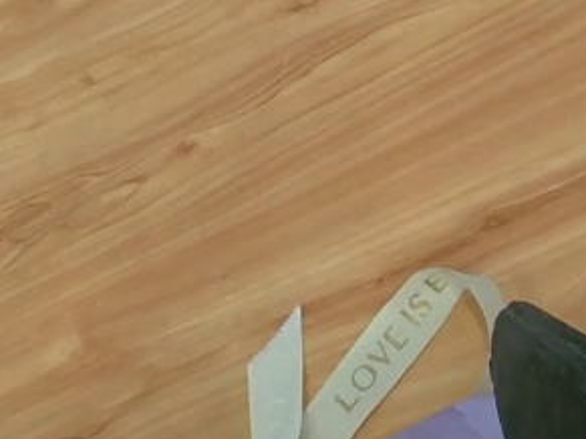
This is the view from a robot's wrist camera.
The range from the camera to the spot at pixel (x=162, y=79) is 46.7 cm.
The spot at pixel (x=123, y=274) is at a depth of 42.0 cm.
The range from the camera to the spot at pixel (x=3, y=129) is 48.5 cm.
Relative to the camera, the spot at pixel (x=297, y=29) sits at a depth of 45.4 cm.
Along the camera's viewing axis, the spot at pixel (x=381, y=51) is 43.2 cm out.
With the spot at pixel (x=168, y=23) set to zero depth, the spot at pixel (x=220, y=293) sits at -8.2 cm.
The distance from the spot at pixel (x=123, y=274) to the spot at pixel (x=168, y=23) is 15.2 cm.
